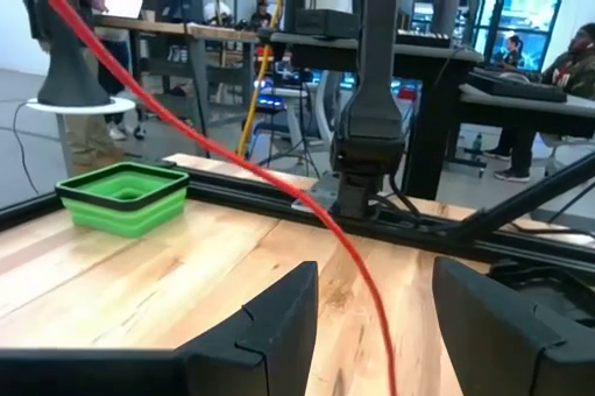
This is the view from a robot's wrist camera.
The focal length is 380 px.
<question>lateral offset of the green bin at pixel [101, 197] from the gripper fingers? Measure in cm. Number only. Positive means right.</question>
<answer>-27.9</answer>
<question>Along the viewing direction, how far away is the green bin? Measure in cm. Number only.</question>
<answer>42.1</answer>
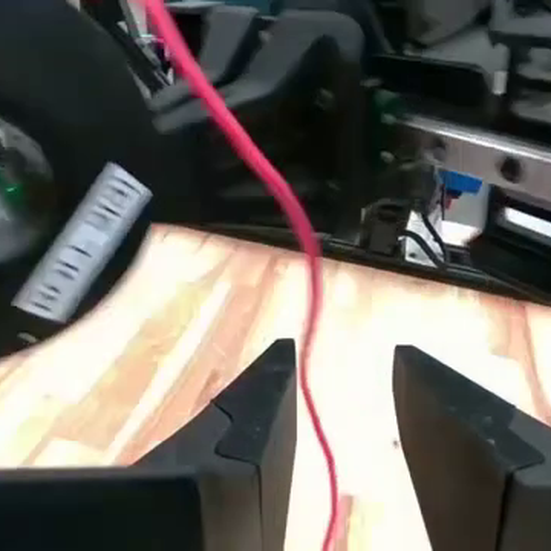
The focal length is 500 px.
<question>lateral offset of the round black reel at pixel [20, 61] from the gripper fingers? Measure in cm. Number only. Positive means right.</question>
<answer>-5.0</answer>
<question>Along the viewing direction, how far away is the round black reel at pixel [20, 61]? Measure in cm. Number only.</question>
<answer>6.9</answer>
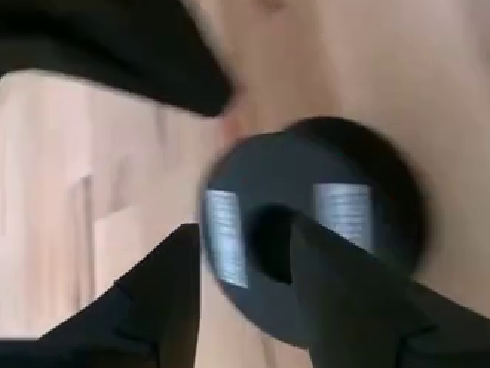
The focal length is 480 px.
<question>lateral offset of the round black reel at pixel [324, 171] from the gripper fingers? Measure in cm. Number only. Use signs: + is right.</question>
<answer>+2.5</answer>
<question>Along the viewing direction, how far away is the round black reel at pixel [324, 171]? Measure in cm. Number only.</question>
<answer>14.2</answer>
